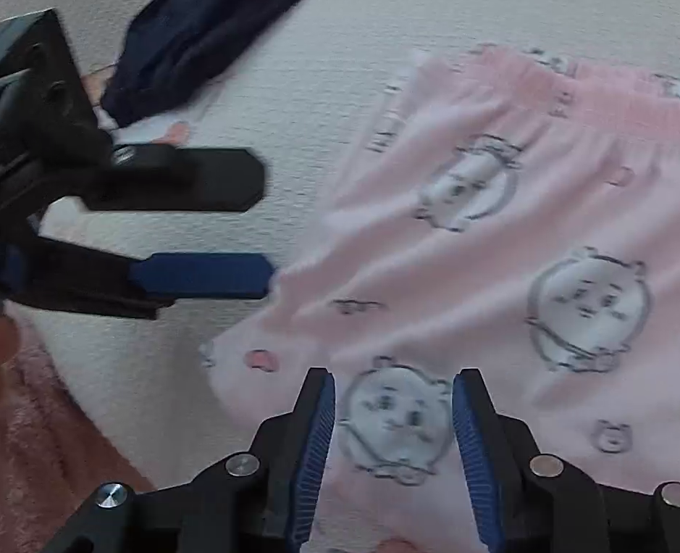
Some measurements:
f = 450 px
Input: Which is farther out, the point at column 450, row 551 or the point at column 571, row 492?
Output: the point at column 450, row 551
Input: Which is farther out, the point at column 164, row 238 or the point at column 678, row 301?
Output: the point at column 164, row 238
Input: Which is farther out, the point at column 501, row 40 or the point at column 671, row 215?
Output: the point at column 501, row 40
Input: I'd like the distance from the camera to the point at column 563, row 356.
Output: 10.9 centimeters
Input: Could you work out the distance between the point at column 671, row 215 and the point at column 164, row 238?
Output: 22.4 centimeters
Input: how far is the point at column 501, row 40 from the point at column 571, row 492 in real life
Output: 20.9 centimeters
